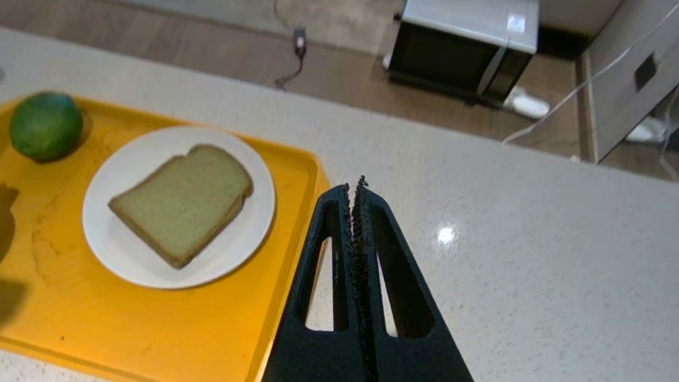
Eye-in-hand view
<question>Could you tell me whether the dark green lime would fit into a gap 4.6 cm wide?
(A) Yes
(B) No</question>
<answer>B</answer>
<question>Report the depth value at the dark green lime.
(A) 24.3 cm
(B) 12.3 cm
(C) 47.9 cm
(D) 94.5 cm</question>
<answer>C</answer>
